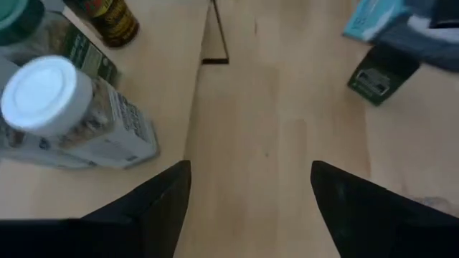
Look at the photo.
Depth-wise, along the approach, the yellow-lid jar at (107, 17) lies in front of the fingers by 15.3 centimeters.
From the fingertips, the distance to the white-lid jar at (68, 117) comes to 10.5 centimeters.
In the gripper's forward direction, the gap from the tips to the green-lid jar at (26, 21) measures 7.1 centimeters.
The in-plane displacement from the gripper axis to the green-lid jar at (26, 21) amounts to 14.6 centimeters left and 7.2 centimeters up.
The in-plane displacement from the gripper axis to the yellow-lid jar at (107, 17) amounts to 13.1 centimeters left and 8.4 centimeters up.
